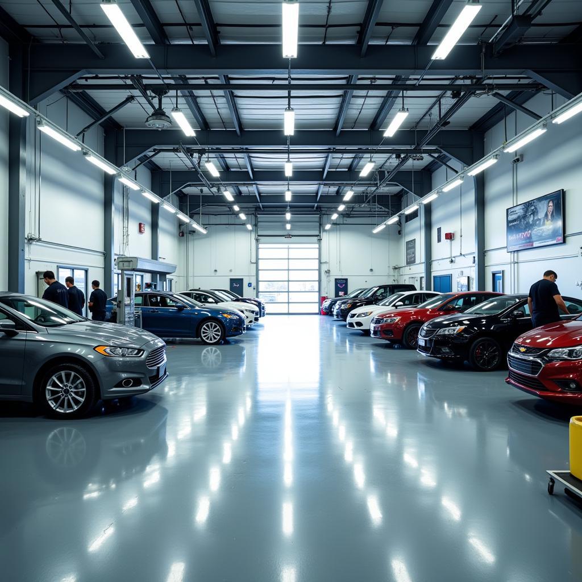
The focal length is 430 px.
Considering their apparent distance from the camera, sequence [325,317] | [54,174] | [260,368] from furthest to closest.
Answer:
[325,317] → [54,174] → [260,368]

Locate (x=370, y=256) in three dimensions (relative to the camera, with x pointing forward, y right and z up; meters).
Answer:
(27.97, 5.14, 2.27)

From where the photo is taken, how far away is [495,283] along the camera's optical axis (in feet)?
50.3

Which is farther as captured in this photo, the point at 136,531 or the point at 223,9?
the point at 223,9

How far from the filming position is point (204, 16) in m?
8.34

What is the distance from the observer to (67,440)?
3.95 m

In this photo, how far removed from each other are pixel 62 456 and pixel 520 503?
11.3 feet

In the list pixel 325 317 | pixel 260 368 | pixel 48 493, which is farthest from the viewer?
pixel 325 317

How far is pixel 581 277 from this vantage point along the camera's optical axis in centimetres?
1063

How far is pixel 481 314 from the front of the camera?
302 inches

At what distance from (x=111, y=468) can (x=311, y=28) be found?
9337 mm

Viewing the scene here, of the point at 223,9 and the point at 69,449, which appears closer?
the point at 69,449

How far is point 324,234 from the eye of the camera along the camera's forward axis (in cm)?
2795

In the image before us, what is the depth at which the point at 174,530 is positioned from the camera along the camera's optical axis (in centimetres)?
244

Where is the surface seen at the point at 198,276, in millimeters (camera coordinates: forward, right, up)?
(27578, -5938, 926)

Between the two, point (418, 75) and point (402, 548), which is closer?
point (402, 548)

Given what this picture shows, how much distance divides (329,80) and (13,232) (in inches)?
341

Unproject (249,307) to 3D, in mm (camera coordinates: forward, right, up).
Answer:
(15344, -1485, -596)

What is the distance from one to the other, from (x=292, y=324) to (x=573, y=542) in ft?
53.8

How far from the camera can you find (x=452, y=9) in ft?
29.0

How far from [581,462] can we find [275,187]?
22.5 meters

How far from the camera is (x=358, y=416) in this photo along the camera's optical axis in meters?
4.76

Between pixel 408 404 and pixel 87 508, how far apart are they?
3722 millimetres
